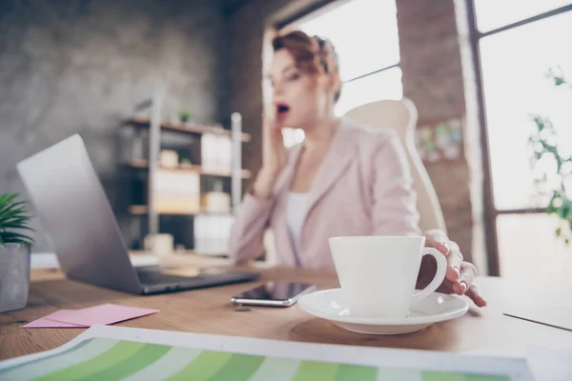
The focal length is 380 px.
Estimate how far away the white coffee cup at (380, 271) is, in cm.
40.5
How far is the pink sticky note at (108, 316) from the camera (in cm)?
48.1
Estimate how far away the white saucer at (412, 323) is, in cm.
41.1
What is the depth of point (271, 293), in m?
0.56
